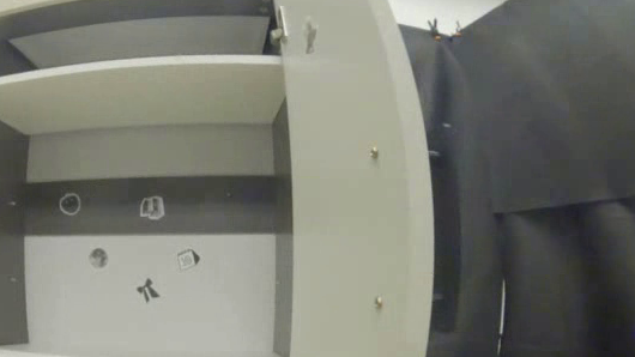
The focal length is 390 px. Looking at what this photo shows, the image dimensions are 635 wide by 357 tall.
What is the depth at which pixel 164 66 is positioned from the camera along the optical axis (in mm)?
451

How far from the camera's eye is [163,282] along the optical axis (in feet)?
2.099

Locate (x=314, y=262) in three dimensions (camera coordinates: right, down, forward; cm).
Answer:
(-0.1, 9.1, 36.3)

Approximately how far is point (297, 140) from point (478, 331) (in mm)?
978

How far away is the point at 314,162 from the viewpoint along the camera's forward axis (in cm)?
37.2

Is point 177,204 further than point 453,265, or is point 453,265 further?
point 453,265

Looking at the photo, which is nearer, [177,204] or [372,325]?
[372,325]

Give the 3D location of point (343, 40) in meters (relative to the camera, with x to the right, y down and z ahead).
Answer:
(0.027, -0.120, 0.280)

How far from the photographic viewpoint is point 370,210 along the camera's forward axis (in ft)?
0.801

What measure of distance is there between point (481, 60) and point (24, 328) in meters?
1.534

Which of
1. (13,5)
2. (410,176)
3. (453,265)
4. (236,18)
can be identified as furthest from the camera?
(453,265)

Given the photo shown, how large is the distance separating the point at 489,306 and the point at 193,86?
1065 mm

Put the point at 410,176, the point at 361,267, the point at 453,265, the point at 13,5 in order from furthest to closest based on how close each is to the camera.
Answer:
the point at 453,265
the point at 13,5
the point at 361,267
the point at 410,176

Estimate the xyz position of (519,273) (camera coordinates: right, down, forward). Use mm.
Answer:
(639, 271, 1032)

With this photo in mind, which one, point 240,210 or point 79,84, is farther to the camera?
point 240,210

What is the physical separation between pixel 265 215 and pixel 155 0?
46.5 cm

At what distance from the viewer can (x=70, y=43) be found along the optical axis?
0.554 meters

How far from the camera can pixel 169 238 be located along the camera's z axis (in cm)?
65.8

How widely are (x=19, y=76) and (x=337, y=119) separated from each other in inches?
16.50

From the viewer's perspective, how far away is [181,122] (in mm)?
674

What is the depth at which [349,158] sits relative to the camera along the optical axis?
0.933 ft

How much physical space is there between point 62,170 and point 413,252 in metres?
0.690

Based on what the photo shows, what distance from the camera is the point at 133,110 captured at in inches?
22.86
